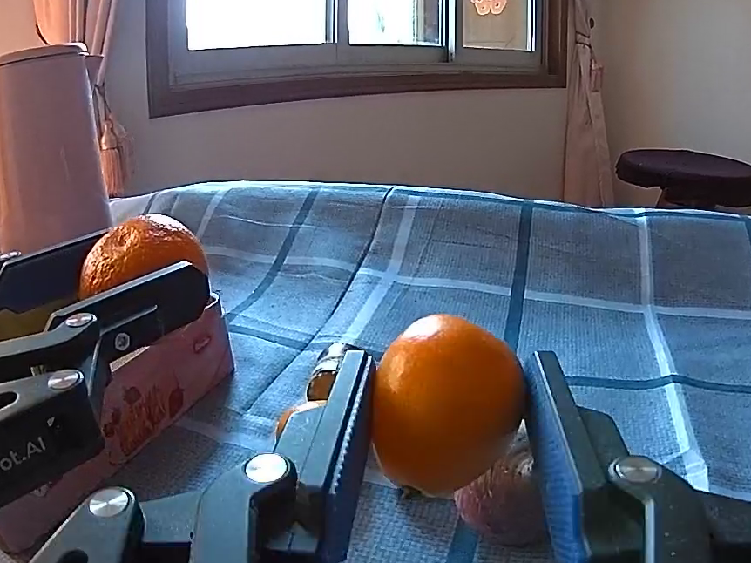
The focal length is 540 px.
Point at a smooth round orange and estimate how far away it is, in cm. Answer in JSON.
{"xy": [450, 388], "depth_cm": 10.2}
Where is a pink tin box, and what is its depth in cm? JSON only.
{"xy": [160, 380], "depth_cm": 24.9}
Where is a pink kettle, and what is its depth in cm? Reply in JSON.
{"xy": [39, 148], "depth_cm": 38.8}
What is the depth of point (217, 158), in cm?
126.3
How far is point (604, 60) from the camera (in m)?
2.513
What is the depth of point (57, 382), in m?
0.085
